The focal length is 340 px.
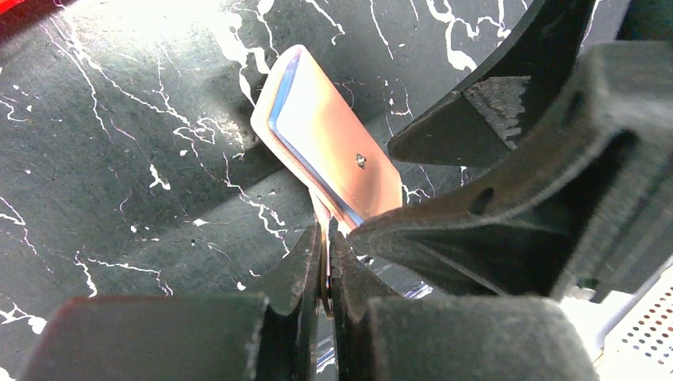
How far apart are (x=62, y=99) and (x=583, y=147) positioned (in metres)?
0.194

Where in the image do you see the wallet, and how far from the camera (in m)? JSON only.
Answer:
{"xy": [332, 151], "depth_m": 0.167}

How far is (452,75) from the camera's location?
25.0 cm

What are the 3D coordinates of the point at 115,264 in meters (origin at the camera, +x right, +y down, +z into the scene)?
(-0.119, 0.039, 0.189)

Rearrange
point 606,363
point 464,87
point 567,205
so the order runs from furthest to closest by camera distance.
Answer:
point 606,363 → point 464,87 → point 567,205

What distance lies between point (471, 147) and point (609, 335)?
0.646m

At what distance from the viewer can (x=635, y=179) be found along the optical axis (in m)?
0.062

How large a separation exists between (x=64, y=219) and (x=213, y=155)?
79mm

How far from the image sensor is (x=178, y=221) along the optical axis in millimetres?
196

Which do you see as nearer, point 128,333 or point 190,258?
point 128,333

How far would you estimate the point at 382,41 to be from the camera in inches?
8.47

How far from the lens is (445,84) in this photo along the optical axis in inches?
9.82

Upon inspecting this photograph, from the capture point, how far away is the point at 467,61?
25.1 cm

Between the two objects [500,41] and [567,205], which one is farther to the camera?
[500,41]

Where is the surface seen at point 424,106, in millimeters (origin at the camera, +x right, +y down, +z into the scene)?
(68, -63, 248)

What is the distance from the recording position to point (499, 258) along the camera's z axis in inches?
4.63

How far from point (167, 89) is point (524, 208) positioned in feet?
0.545

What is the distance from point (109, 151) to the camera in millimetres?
169
